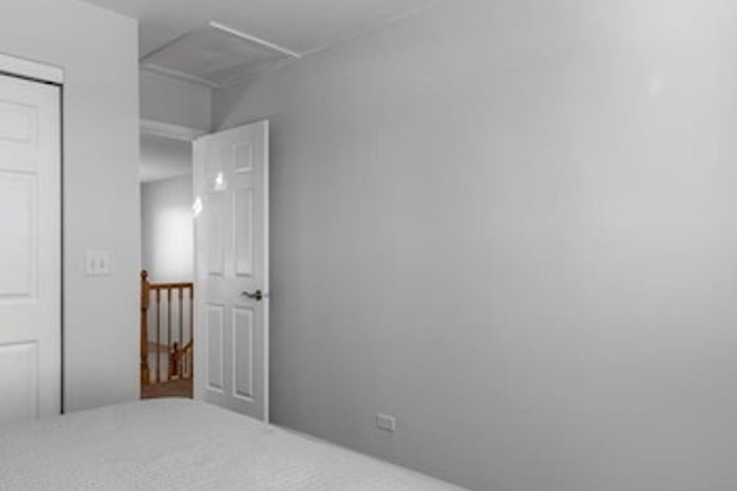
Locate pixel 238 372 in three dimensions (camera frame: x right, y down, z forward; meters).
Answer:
(-0.91, 0.87, 3.76)

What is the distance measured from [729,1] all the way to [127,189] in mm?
2781

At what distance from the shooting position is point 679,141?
7.28ft

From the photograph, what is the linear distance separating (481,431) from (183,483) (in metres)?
1.76

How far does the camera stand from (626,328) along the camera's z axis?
7.66ft

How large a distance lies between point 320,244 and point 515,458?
1619 mm

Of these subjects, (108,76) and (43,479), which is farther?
(108,76)

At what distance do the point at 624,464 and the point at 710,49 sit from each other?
1.61 meters

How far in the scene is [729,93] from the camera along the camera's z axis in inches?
83.3

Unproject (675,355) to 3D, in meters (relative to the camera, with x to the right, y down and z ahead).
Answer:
(1.14, 0.42, 2.22)

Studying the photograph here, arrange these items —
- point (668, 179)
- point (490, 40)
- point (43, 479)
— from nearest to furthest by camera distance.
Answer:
point (43, 479), point (668, 179), point (490, 40)

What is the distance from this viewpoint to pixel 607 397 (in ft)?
7.78

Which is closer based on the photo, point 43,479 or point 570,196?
point 43,479

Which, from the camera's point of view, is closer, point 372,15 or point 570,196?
point 570,196

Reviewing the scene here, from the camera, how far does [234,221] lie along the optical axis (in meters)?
3.81

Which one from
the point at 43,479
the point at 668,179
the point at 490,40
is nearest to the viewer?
the point at 43,479

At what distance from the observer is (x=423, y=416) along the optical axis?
9.71ft

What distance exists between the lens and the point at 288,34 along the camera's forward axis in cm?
325

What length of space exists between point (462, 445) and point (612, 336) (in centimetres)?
92

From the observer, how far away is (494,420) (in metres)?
2.70

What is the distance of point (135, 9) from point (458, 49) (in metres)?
1.70

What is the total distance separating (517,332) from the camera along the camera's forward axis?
263 centimetres

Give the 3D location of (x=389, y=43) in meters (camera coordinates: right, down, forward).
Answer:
(0.10, -1.11, 3.13)
